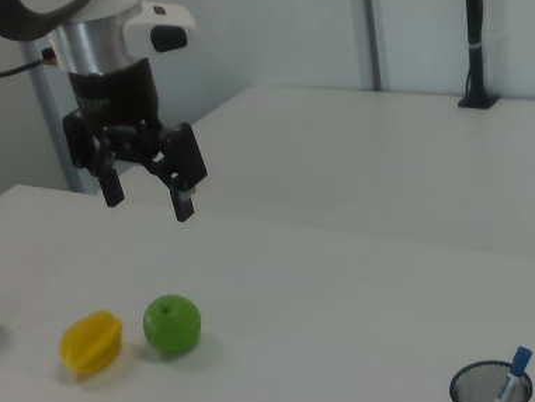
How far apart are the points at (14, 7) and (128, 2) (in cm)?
12.7
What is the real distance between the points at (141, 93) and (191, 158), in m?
0.076
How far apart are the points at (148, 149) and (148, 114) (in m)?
0.036
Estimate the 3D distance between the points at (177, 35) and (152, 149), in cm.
11.5
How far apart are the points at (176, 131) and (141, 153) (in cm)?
4.7
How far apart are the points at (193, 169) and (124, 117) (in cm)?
8.5
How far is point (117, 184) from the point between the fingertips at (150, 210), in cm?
4.8
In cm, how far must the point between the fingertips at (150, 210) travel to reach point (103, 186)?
5.5
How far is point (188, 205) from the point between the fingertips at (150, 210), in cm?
5.9
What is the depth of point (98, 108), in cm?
79.1
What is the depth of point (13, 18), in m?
0.653
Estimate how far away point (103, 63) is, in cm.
75.9
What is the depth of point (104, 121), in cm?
79.8
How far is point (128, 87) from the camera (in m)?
0.787
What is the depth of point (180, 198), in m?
0.858
